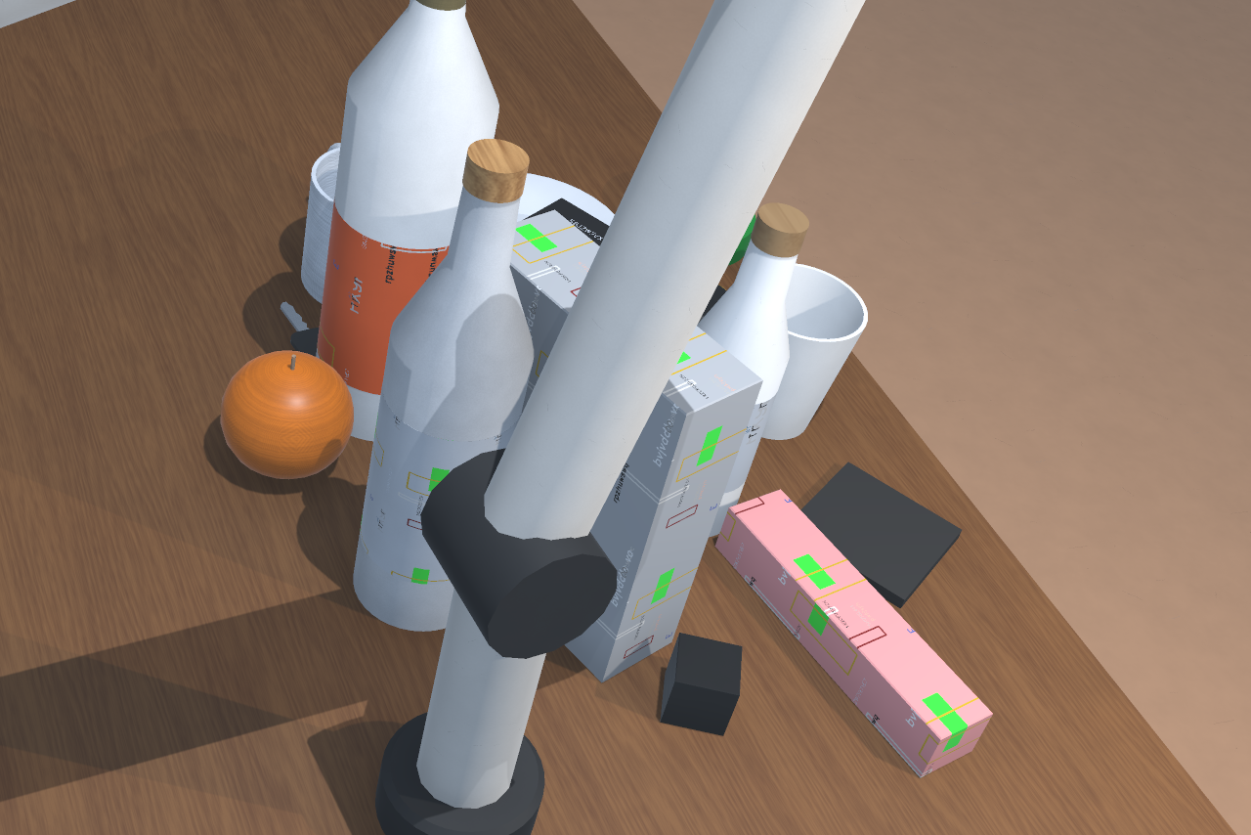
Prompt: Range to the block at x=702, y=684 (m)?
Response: 0.899 m

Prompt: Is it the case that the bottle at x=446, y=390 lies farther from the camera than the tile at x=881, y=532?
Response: no

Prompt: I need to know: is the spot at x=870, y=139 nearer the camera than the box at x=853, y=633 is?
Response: no

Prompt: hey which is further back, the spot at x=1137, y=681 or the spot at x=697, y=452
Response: the spot at x=1137, y=681

